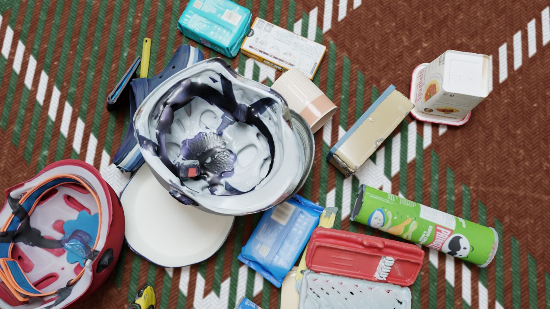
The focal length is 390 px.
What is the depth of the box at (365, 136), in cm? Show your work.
Edges: (403, 95), (336, 168)
Actual size across the line of sight ≈ 18.0 cm
Apparent size = √((403 − 336)² + (168 − 95)²) = 99 px
Distance from the camera = focal length × actual size / apparent size = 390 × 18.0 / 99 = 70.9 cm
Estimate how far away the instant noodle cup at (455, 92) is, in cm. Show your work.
Edges: (410, 86), (490, 86)
Actual size across the line of sight ≈ 14.3 cm
Apparent size = 490 − 410 = 80 px
Distance from the camera = focal length × actual size / apparent size = 390 × 14.3 / 80 = 69.7 cm
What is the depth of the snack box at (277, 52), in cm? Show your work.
Edges: (248, 34), (319, 65)
Actual size across the line of sight ≈ 15.2 cm
Apparent size = √((319 − 248)² + (65 − 34)²) = 77 px
Distance from the camera = focal length × actual size / apparent size = 390 × 15.2 / 77 = 77.0 cm
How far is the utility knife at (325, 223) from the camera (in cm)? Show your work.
Edges: (334, 206), (295, 287)
Actual size across the line of sight ≈ 15.8 cm
Apparent size = √((334 − 295)² + (287 − 206)²) = 90 px
Distance from the camera = focal length × actual size / apparent size = 390 × 15.8 / 90 = 68.5 cm
